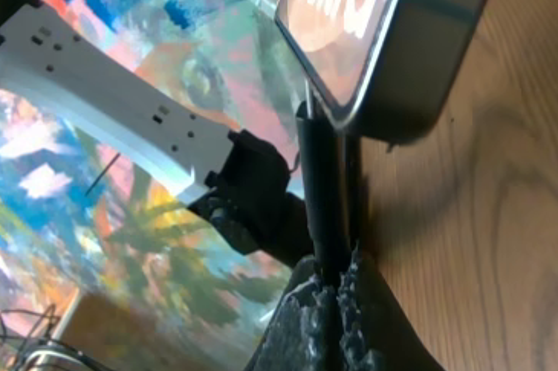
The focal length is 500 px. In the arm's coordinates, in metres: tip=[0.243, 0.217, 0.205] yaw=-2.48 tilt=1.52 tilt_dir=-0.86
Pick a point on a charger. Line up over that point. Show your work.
Charger: pixel (317, 174)
Where the gripper would land: below the image
Gap right in the image ≈ 0.016 m
Gap up in the image ≈ 0.006 m
Image right, in the arm's axes = (cos(yaw), sin(yaw)) = (cos(-2.48), sin(-2.48)) = (-0.789, -0.614)
Image up, in the arm's axes = (-sin(yaw), cos(yaw)) = (0.614, -0.789)
Move = gap right · image right + gap up · image up = 0.016 · (-0.789, -0.614) + 0.006 · (0.614, -0.789) = (-0.009, -0.015) m
New position = tip + move = (0.243, 0.217) + (-0.009, -0.015) = (0.234, 0.202) m
Distance to move = √((-0.009)² + (-0.015)²) = 0.017 m
Lined up before the move (within 0.02 m)? 0.017 < 0.02, so yes
